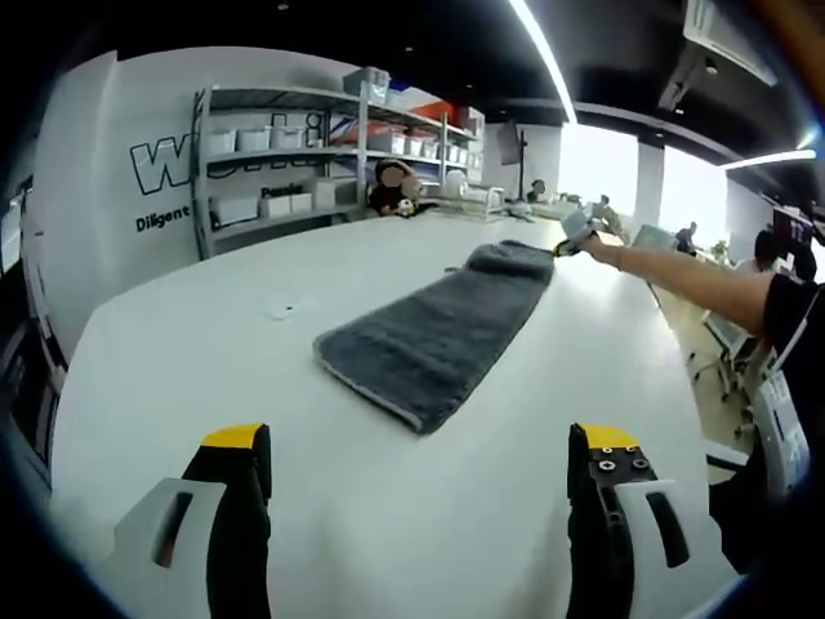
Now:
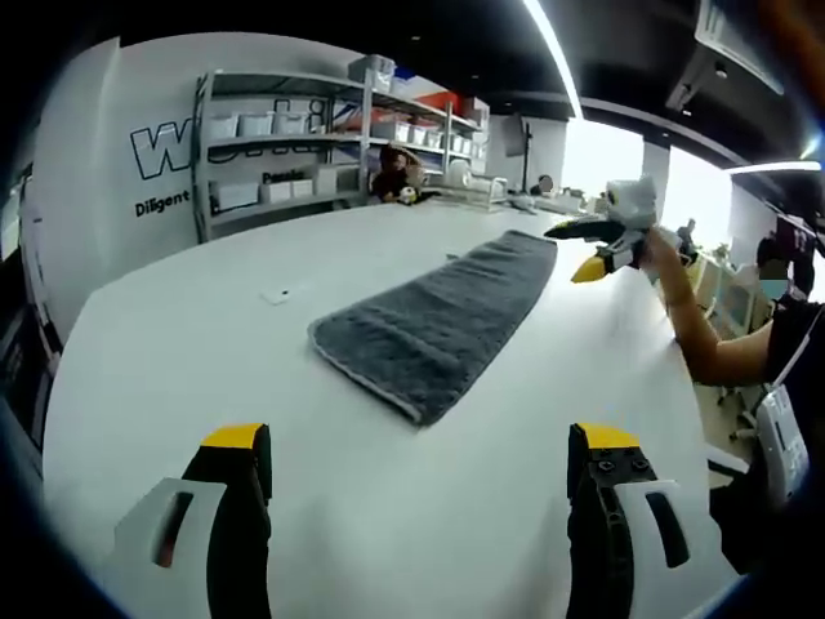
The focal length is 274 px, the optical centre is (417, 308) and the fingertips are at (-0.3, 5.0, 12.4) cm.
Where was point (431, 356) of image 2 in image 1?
[431, 367]
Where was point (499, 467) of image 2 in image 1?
[499, 470]
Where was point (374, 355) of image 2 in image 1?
[377, 367]
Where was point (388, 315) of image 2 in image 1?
[389, 328]
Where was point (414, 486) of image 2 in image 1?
[416, 490]
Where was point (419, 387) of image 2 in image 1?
[420, 397]
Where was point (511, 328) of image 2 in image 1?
[507, 337]
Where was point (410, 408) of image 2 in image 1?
[412, 416]
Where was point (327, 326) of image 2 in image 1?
[331, 341]
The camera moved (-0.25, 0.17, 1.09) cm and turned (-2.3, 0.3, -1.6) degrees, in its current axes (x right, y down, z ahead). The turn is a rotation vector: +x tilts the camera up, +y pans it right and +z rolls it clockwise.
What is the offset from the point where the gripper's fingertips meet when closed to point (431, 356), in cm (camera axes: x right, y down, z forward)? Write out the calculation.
Match in image 1: (431, 367)
Lens distortion: small
Corrected for the turn = (431, 367) rotated by (2.3, -0.3, 1.6) degrees = (428, 356)
Parallax in x = 428 - 431 = -3 px, too small to triangulate
Depth: about 26.3 cm
Right of the camera = (x - centre x) * depth / focal length = (431 - 417) * 26.3 / 274 = 1.3 cm
Down from the camera = (y - centre y) * depth / focal length = (356 - 308) * 26.3 / 274 = 4.6 cm
From the fingertips = (right, down, depth) - fingertips = (1.3, 4.6, 26.3) - (-0.3, 5.0, 12.4) = (1.6, -0.4, 13.9) cm
Between the fingers? no
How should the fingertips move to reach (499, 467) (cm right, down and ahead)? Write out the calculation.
Match in image 1: (499, 470)
Lens distortion: too large to triangulate
Depth: about 16.5 cm
Right of the camera: about 5.8 cm
Down from the camera: about 11.4 cm
From the fingertips = (right, down, depth) - fingertips = (5.8, 11.4, 16.5) - (-0.3, 5.0, 12.4) = (6.1, 6.4, 4.1) cm
Between the fingers? no
